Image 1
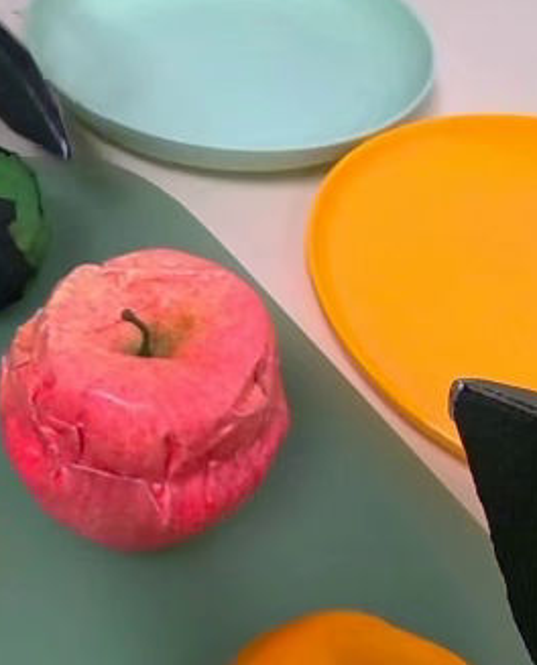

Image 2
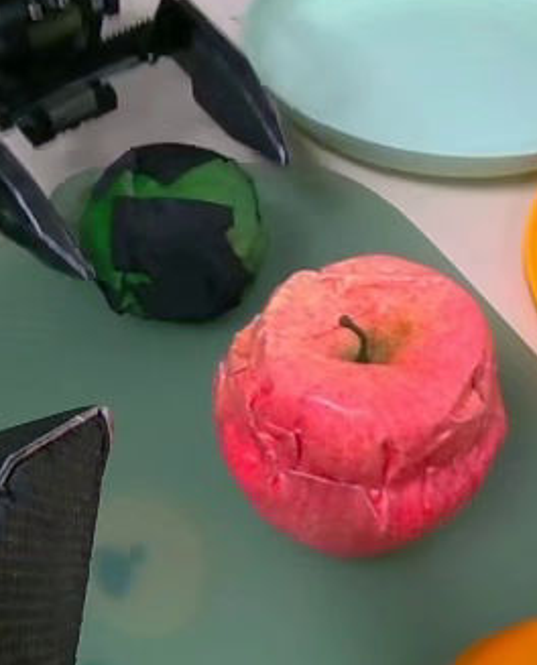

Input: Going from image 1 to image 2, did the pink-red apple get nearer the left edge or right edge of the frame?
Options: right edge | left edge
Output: right edge
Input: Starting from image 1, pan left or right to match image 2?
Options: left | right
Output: left
